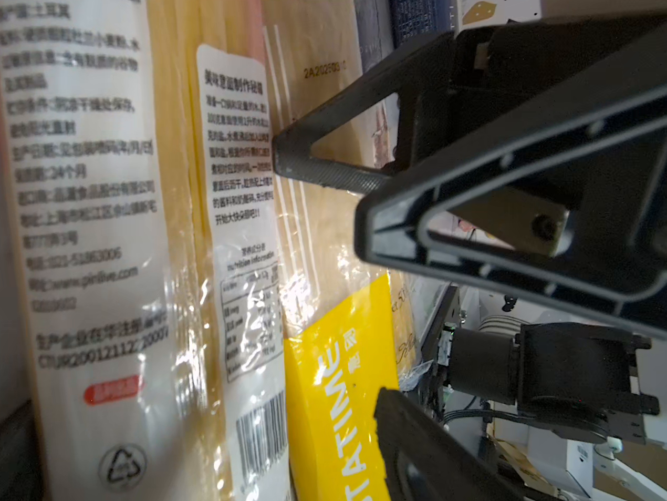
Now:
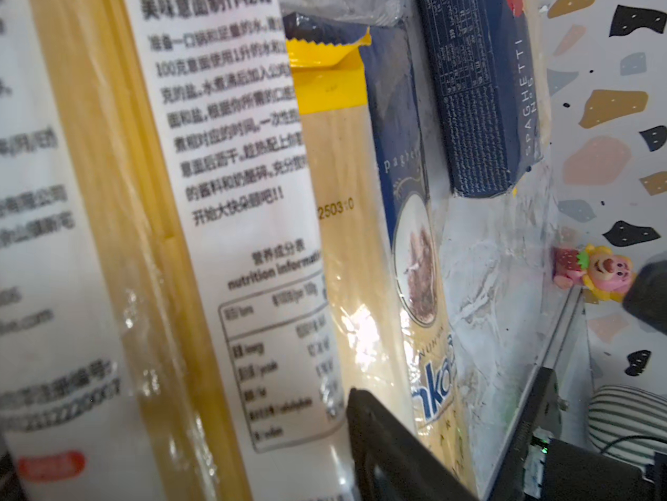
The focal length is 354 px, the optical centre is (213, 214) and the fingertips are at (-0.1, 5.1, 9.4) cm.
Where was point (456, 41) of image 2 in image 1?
out of view
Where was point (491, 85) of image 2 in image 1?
[433, 34]
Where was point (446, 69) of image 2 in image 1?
[403, 20]
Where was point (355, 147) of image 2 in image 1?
[346, 23]
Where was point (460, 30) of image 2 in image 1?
out of view
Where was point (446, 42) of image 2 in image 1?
out of view
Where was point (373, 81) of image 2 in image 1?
out of view
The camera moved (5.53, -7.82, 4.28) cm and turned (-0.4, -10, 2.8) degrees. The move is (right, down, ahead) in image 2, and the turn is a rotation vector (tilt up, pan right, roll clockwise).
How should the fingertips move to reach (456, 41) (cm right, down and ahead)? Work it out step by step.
Match in image 1: out of view, so can't triangulate
Depth ~ 21.3 cm
Right of the camera ~ 14.7 cm
Down from the camera ~ -9.7 cm
Offset = (right, down, depth) - fingertips = (14.7, -9.7, 21.3) - (-0.1, 5.1, 9.4) = (14.8, -14.8, 11.9) cm
If I closed now, would that point be between the fingertips? no
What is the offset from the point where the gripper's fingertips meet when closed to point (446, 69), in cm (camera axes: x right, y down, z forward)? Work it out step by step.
Match in image 1: (403, 20)
Lens distortion: small, but non-square pixels can throw off triangulation
Depth ~ 22.1 cm
Right of the camera ~ 14.6 cm
Down from the camera ~ -8.5 cm
Offset = (right, down, depth) - fingertips = (14.6, -8.5, 22.1) - (-0.1, 5.1, 9.4) = (14.7, -13.6, 12.7) cm
If I closed now, would that point be between the fingertips? no
